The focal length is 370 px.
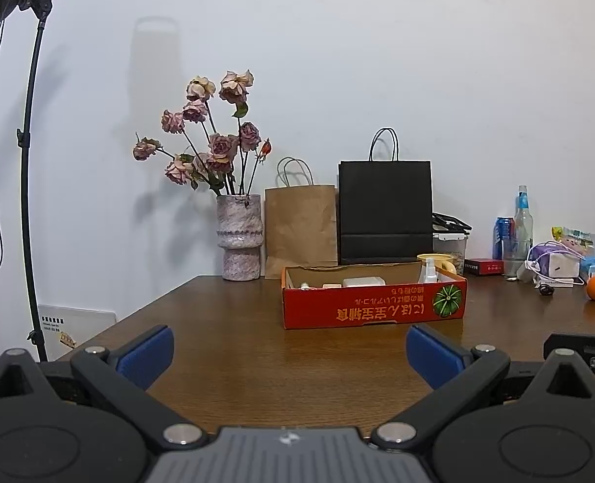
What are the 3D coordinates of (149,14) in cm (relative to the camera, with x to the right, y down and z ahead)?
(-54.2, -83.2, 107.5)

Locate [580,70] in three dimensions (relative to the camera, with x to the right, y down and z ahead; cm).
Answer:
(107.5, -64.1, 95.6)

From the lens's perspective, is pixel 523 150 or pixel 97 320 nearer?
pixel 523 150

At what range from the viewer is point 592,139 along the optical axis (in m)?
0.98

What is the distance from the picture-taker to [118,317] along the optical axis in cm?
119.0

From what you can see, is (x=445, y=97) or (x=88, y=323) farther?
(x=88, y=323)

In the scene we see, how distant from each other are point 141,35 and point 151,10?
10.9 centimetres

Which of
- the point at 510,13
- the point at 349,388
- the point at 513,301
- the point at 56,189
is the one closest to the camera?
the point at 349,388

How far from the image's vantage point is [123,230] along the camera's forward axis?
1.16m

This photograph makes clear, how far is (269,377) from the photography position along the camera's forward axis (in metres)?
0.43

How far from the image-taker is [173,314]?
68.7cm

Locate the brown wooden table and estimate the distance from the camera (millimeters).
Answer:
(244, 351), 511 millimeters

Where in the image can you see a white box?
[364,282]

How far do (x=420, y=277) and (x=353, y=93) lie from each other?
0.60 metres

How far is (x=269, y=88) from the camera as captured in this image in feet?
3.52

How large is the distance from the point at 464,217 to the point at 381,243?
12.57 inches

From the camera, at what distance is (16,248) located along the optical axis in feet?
3.95

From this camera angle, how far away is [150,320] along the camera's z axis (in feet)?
2.12

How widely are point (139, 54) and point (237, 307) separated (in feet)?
3.21

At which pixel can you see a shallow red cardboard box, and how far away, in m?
(374, 309), 0.601 m
